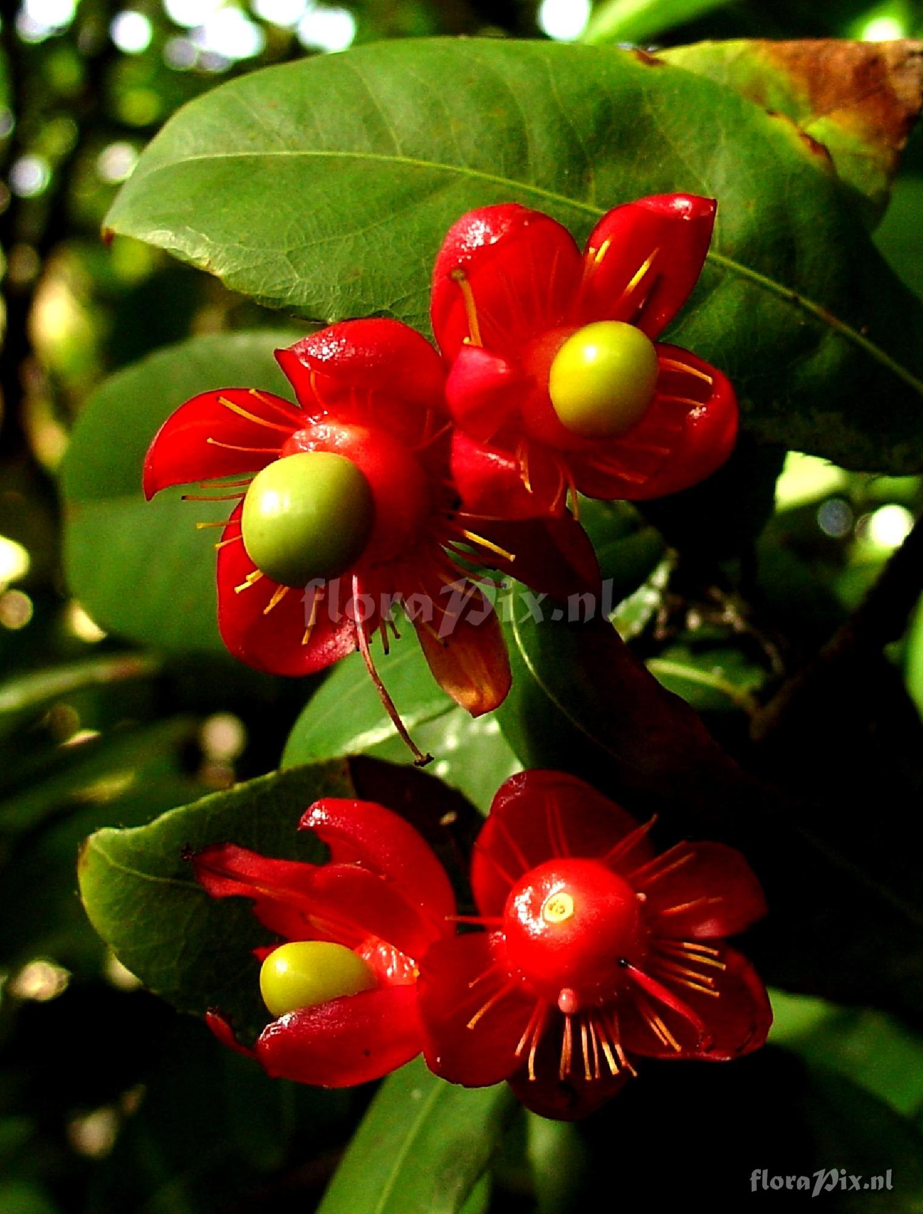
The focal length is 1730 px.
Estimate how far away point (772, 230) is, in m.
0.136
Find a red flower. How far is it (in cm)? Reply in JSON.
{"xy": [354, 512], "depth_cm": 11.1}
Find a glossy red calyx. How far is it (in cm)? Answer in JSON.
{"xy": [589, 953], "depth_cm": 11.8}
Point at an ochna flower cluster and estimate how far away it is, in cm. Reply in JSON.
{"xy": [455, 442], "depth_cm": 11.2}
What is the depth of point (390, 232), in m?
0.130
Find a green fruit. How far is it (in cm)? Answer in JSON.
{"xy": [307, 517], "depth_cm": 10.8}
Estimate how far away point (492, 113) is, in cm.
13.6
